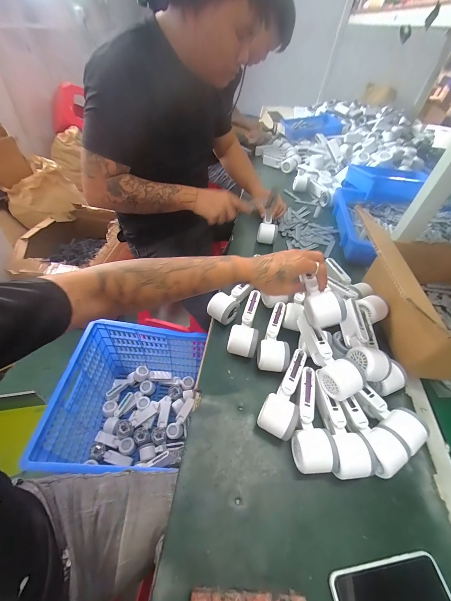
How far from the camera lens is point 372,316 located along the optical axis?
556mm

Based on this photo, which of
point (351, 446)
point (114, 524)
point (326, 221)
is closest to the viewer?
point (351, 446)

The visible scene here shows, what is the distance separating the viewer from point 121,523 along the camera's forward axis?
45.8 centimetres

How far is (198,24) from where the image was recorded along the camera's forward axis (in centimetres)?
49.4

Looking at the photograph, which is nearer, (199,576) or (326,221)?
(199,576)

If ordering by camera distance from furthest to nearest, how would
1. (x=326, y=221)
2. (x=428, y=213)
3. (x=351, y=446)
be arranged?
(x=326, y=221) → (x=428, y=213) → (x=351, y=446)

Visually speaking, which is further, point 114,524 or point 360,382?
point 114,524

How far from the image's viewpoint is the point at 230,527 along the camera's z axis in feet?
1.152

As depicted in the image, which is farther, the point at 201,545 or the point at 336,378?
the point at 336,378

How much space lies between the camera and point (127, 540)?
45.1cm

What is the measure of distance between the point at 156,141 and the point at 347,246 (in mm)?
637

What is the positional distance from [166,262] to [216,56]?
1.701ft

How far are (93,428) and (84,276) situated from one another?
0.964 m

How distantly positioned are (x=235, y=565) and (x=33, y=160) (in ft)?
6.387

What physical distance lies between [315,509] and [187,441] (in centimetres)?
21.1

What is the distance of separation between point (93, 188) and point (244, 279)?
1.514ft

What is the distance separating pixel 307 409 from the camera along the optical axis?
427 mm

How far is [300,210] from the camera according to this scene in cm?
96.5

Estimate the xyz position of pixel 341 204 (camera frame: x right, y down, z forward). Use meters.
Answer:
(0.409, -0.339, 0.910)

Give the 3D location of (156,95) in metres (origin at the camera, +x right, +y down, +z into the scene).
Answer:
(-0.153, -0.453, 0.570)

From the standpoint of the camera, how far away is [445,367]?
48.5cm

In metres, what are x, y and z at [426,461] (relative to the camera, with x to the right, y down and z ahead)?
(0.328, 0.262, 0.420)

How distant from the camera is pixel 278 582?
32.0 centimetres
